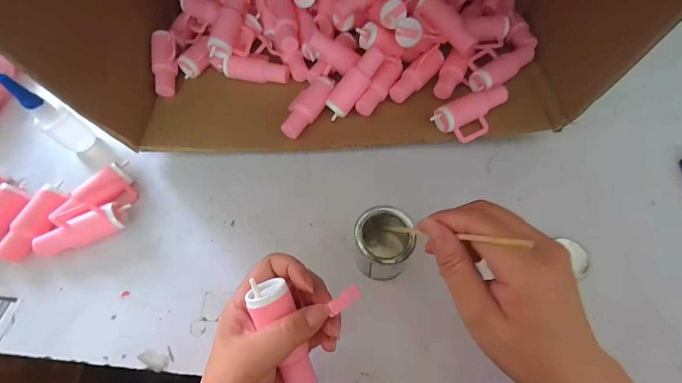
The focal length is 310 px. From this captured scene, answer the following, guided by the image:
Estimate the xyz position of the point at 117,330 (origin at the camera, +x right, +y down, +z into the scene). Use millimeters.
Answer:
(-209, 130, 292)

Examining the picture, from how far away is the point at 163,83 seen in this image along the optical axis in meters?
0.392

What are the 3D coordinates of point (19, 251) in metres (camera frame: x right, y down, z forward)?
(-0.323, 0.060, 0.312)

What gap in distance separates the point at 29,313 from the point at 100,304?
0.069m

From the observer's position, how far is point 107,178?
1.124ft

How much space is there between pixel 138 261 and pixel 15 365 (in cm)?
20.7

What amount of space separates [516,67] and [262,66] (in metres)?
0.310

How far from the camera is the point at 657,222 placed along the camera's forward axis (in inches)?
12.54

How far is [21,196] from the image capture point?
1.121 ft

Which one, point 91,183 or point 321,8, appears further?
point 321,8

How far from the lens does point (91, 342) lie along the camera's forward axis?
0.940 ft

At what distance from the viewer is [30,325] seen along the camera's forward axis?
11.68 inches

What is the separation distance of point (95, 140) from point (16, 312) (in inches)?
8.05

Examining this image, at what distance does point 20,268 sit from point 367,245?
35.7cm

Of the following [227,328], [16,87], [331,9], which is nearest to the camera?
[227,328]

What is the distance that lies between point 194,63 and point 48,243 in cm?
25.6

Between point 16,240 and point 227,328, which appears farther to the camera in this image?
point 16,240

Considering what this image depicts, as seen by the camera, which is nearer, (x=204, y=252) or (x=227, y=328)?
(x=227, y=328)

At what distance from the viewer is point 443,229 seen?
192mm

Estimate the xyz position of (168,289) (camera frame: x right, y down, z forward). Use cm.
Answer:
(-17.2, 9.8, 30.9)

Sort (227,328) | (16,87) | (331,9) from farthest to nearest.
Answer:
(331,9)
(16,87)
(227,328)

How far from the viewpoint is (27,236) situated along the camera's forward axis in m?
0.316

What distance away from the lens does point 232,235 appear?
33.4 centimetres
